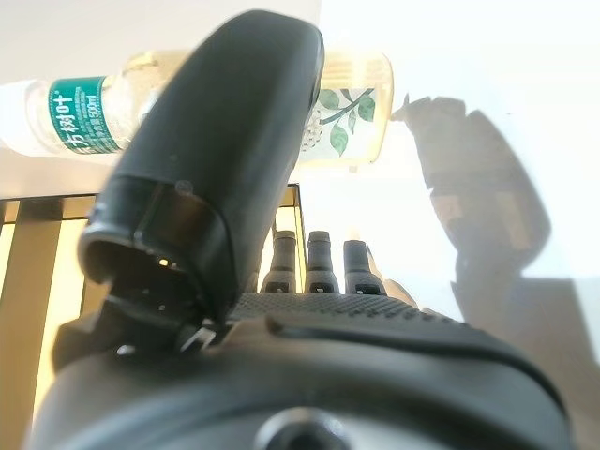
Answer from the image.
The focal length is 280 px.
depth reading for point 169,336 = 5.3 centimeters.
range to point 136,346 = 5.2 centimeters.
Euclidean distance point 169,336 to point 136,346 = 0.6 centimeters.
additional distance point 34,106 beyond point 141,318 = 9.3 centimeters.
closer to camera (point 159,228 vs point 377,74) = Point 159,228.
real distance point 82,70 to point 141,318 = 39.7 centimeters.
